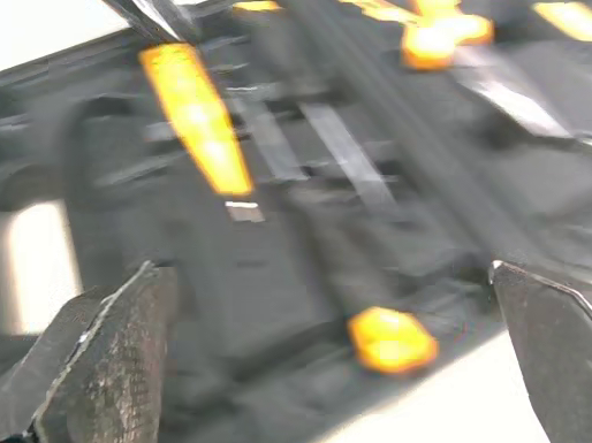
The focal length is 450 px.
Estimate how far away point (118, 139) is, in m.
0.216
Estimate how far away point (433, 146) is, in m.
0.193
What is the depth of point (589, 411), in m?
0.068
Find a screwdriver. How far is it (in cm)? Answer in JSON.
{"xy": [272, 31], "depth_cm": 24.3}
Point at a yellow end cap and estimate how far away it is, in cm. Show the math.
Pixel: (392, 342)
Edges: (357, 351), (423, 327)
Size in the image = √((423 − 357)² + (351 − 327)²) = 70 px
Actual size ≈ 2.5 cm
Distance = focal length × actual size / size in the image = 450 × 2.5 / 70 = 16.1 cm
